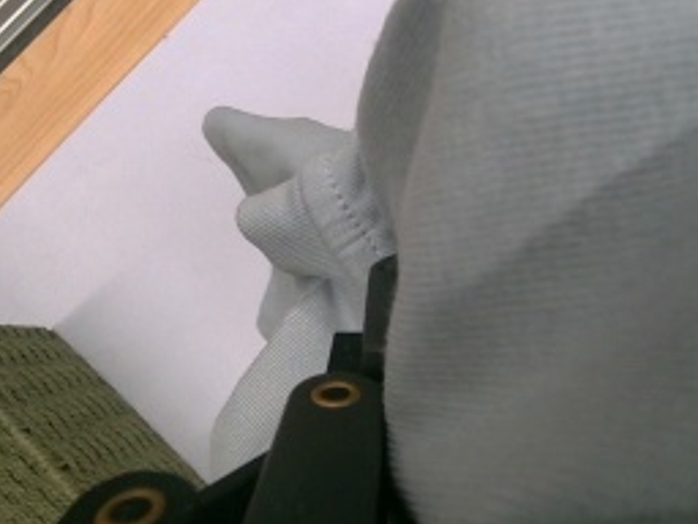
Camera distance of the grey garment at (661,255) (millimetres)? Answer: 59mm.
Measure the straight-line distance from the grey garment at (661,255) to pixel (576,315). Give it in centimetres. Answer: The distance is about 1.1cm.
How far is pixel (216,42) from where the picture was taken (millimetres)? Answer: Maybe 466mm.
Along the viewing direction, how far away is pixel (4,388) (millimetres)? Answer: 340mm from the camera.
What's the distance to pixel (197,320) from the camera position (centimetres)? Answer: Roughly 44.0cm from the viewpoint.
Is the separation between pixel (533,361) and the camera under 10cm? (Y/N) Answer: Y.
